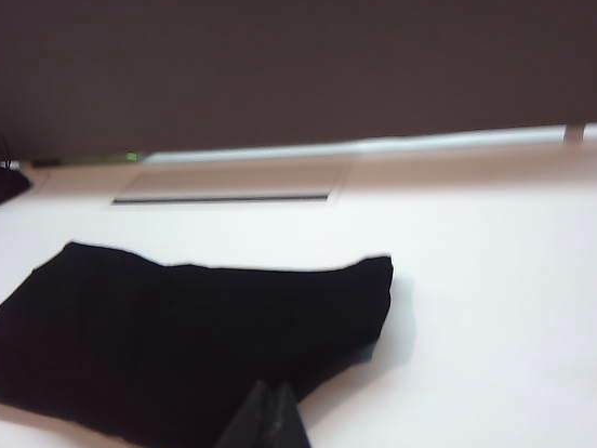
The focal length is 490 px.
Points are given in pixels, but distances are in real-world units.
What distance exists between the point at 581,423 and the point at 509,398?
4.9cm

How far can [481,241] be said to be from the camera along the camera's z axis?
0.52 metres

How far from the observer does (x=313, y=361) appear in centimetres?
39.4

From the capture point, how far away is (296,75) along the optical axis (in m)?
0.70

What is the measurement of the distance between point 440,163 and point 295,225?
22.2 centimetres

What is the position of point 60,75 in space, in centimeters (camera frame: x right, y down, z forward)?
(-39.0, -24.4, 82.4)

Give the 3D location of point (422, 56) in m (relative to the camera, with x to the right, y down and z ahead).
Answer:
(0.160, -0.216, 0.626)

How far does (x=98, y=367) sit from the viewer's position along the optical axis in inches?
17.23

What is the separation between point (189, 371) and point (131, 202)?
1.425ft

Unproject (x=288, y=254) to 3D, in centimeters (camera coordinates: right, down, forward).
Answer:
(-1.2, 3.6, 58.3)

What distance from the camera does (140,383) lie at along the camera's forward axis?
419 mm

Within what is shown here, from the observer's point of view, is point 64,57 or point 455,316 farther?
point 64,57

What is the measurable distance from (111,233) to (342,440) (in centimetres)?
48.7

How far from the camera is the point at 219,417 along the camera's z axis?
0.38 meters

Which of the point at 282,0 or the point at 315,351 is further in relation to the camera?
the point at 282,0

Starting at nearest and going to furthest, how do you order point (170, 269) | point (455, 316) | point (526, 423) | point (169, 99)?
point (526, 423) < point (455, 316) < point (170, 269) < point (169, 99)

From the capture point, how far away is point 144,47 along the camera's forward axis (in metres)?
0.74

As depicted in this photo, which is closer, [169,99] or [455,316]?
[455,316]

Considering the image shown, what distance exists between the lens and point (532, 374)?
1.246 feet

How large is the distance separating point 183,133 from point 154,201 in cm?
13.4

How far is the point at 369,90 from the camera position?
2.231 ft

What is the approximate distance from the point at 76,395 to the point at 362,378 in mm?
244

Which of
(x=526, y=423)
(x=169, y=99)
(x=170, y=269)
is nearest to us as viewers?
(x=526, y=423)
